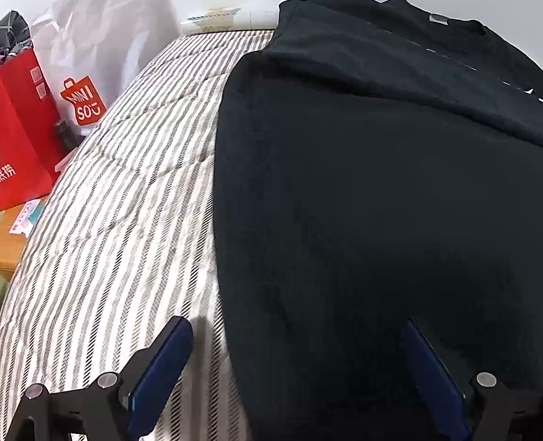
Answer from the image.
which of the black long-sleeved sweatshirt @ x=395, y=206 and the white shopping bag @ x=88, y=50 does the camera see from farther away The white shopping bag.
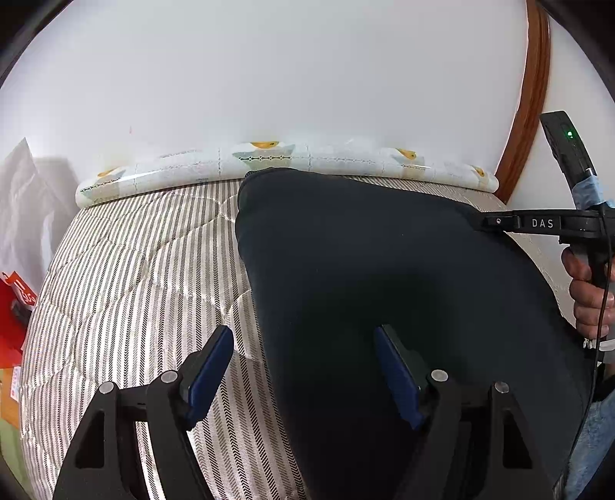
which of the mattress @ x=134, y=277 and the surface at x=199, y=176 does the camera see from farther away The surface at x=199, y=176.
